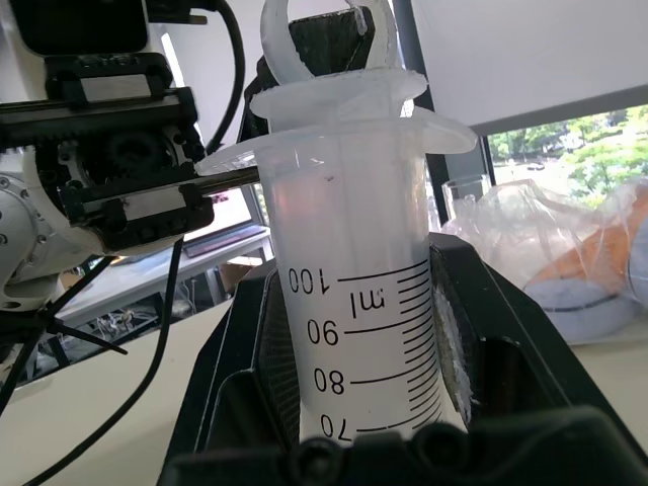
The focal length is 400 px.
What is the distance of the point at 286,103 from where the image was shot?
74 mm

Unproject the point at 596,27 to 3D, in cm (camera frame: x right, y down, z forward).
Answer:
(36.4, -28.3, 52.1)

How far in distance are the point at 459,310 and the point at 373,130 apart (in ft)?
0.112

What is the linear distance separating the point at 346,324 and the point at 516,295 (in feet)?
0.098

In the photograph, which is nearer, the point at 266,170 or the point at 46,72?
the point at 266,170

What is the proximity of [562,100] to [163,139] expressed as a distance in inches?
25.12

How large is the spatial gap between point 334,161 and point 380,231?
1.5 centimetres

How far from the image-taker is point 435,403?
0.283ft

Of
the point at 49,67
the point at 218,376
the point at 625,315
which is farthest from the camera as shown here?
the point at 625,315

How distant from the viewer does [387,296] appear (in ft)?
0.240

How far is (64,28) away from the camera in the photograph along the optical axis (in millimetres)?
119

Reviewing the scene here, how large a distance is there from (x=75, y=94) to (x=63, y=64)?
0.011 m

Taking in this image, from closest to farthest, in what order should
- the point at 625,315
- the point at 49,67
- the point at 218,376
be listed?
the point at 218,376 < the point at 49,67 < the point at 625,315

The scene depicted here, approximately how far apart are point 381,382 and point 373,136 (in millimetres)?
46

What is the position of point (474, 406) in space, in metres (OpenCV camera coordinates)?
(0.025, 0.026, 0.064)

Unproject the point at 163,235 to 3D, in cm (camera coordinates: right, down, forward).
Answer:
(-5.0, -0.2, 12.7)

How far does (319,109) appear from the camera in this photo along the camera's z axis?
2.89 inches

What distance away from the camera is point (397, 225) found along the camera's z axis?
0.073 m

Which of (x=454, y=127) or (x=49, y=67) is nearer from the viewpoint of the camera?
(x=454, y=127)

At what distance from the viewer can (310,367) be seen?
0.260 ft

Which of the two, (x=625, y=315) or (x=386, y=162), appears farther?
(x=625, y=315)

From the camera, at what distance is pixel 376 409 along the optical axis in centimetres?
7.9

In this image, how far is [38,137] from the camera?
111 mm
